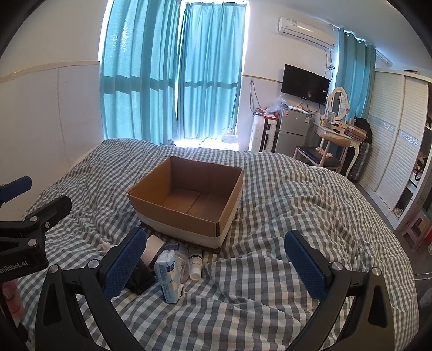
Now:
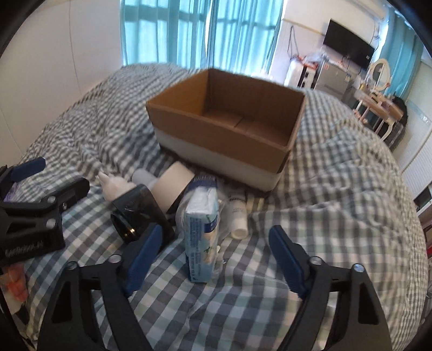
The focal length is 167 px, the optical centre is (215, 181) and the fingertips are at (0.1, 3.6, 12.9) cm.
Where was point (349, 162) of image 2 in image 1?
[282, 216]
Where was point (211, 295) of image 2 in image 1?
[178, 309]
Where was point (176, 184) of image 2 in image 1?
[153, 249]
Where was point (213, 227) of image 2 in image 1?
[171, 268]
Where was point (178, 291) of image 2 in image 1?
[158, 306]
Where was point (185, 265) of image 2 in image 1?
[162, 294]
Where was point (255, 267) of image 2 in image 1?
[205, 294]
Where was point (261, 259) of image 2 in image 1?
[209, 290]
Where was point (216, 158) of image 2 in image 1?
[178, 231]
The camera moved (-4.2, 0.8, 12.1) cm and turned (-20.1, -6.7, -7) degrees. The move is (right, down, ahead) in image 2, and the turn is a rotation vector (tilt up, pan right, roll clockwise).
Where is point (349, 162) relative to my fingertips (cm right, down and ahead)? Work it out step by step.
In image 1: (282, 216)
Lens distortion: too large to triangulate
Estimated depth ≈ 21.2 cm
Right of the camera ≈ 22.5 cm
Down from the camera ≈ -3.1 cm
From the fingertips = (right, down, depth) - fingertips = (22.5, -3.1, 21.2) - (0.1, 3.6, 12.9) = (22.4, -6.7, 8.3) cm
Would closing now pinch that exact spot? no
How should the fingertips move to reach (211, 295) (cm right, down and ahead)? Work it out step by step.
In image 1: (178, 309)
Lens distortion: too large to triangulate
Estimated depth ≈ 11.5 cm
Right of the camera ≈ -0.4 cm
Down from the camera ≈ 9.5 cm
From the fingertips = (right, down, depth) - fingertips = (-0.4, 9.5, 11.5) - (0.1, 3.6, 12.9) = (-0.5, 5.9, -1.4) cm
Would closing now pinch that exact spot? no
